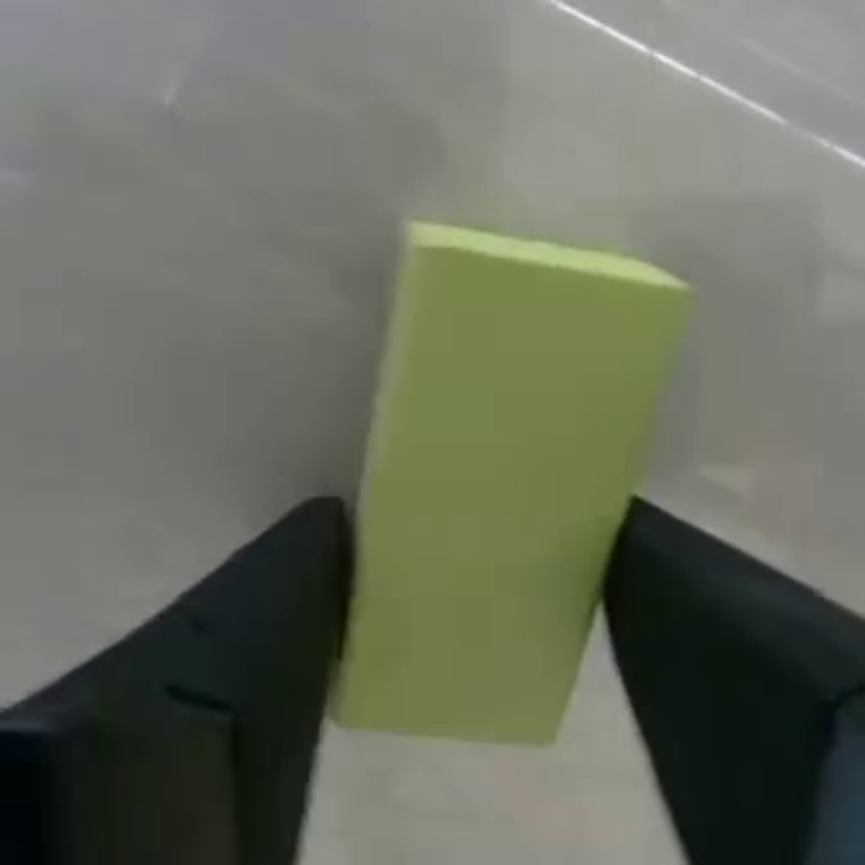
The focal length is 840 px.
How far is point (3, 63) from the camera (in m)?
0.091
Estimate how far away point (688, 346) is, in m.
0.108
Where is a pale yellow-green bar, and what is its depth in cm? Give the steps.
Pixel: (534, 333)
Opposite edges: (366, 469), (622, 516)
Apparent size = sqrt((622 - 366)^2 + (516 - 469)^2) = 260 px
Physical size ≈ 2.8 cm
Distance from the camera = focal length * physical size / apparent size = 840 * 2.8 / 260 = 9.0 cm
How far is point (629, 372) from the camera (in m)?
0.086
